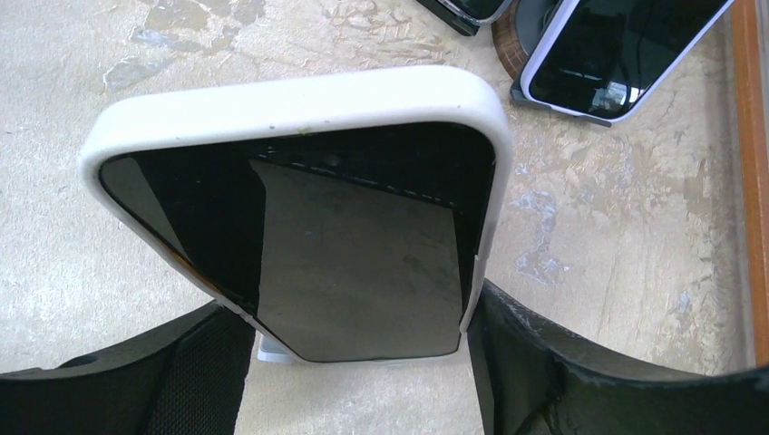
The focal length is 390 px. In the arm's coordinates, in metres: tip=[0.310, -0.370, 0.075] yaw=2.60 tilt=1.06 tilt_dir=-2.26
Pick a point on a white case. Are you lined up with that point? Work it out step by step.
White case: pixel (412, 94)
Going straight down, the gripper lands at: (369, 287)
Gap right in the image: about -0.014 m (measured in the arm's xy plane; from this camera angle, the point appears right of the landing spot)
Gap up in the image: about 0.025 m
Image right, in the arm's axes = (cos(yaw), sin(yaw)) = (cos(2.60), sin(2.60)) = (-0.857, 0.516)
Image up, in the arm's axes = (-sin(yaw), cos(yaw)) = (-0.516, -0.857)
Move = gap right * image right + gap up * image up = -0.014 * (-0.857, 0.516) + 0.025 * (-0.516, -0.857) = (-0.001, -0.029) m
Goal = tip + move = (0.310, -0.370) + (-0.001, -0.029) = (0.309, -0.399) m
Distance to move = sqrt((-0.001)^2 + (-0.029)^2) = 0.029 m
Lined up (within 0.02 m)? 0.029 >= 0.02, so no
